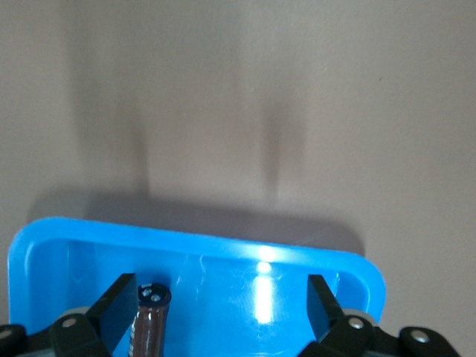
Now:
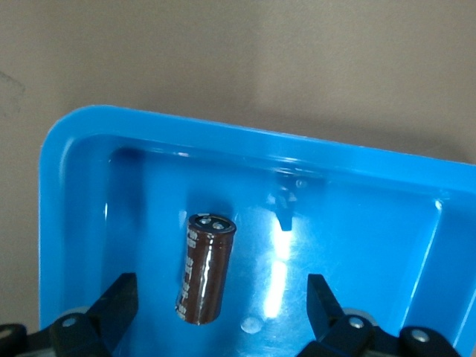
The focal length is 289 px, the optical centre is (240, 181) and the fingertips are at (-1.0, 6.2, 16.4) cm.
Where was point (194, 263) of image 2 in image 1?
[136, 329]
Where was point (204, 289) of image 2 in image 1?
[147, 350]
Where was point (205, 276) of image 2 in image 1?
[146, 339]
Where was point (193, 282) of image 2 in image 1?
[136, 345]
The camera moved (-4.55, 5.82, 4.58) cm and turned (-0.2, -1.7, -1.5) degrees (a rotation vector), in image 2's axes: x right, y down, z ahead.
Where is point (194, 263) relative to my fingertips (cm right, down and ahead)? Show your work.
In image 1: (136, 329)
Lens distortion: small
Without the rotation = (136, 329) rotated by (0.2, 1.7, 1.5) degrees = (142, 324)
Shift in y = 324 - 263 = 61 px
Pixels from centre = 324 - 181 = 143 px
Depth = (focal length * move down - pixels from centre * move ahead) / shift = (289 * 5.82 - 143 * 4.58) / 61 = (1681.98 - 654.94) / 61 = 1027.04 / 61 = 16.8 cm
Right of the camera = (x - centre x) * depth / focal length = (194 - 240) * 16.8 / 289 = -2.7 cm
Down from the camera = (y - centre y) * depth / focal length = (263 - 181) * 16.8 / 289 = 4.8 cm
From the fingertips = (right, down, depth) - fingertips = (-2.7, 4.8, 16.8) - (-1.0, 6.2, 16.4) = (-1.7, -1.4, 0.4) cm
Would closing now pinch that exact spot? maybe
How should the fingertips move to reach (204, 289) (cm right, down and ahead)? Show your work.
In image 1: (147, 350)
Lens distortion: small
Without the rotation = (147, 350) rotated by (0.2, 1.7, 1.5) degrees = (152, 345)
Shift in y = 345 - 289 = 56 px
Pixels from centre = 345 - 181 = 164 px
Depth = (focal length * move down - pixels from centre * move ahead) / shift = (289 * 5.82 - 164 * 4.58) / 56 = (1681.98 - 751.12) / 56 = 930.86 / 56 = 16.6 cm
Right of the camera = (x - centre x) * depth / focal length = (204 - 240) * 16.6 / 289 = -2.1 cm
Down from the camera = (y - centre y) * depth / focal length = (289 - 181) * 16.6 / 289 = 6.2 cm
From the fingertips = (right, down, depth) - fingertips = (-2.1, 6.2, 16.6) - (-1.0, 6.2, 16.4) = (-1.1, 0.0, 0.2) cm
Would closing now pinch that exact spot? yes
